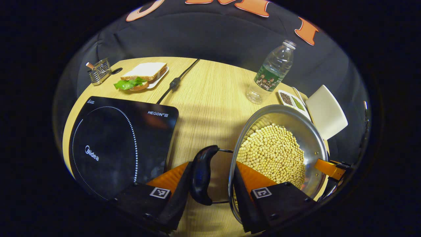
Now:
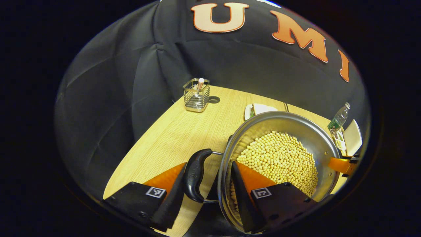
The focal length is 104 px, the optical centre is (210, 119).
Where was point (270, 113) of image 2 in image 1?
moved
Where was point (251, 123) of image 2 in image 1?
moved
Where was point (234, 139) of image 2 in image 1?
moved
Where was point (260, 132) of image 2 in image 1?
moved
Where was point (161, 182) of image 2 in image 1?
on the gripper
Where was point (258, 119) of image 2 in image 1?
moved
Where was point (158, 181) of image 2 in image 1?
on the gripper
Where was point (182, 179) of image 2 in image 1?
on the gripper
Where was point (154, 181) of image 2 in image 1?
on the gripper
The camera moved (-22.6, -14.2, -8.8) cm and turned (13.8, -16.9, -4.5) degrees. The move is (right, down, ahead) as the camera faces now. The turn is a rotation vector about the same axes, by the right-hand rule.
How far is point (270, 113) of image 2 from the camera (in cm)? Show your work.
In image 1: it moved, so can't triangulate
Depth ~ 17.8 cm
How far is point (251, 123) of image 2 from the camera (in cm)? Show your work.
In image 1: it moved, so can't triangulate
Depth ~ 16.8 cm
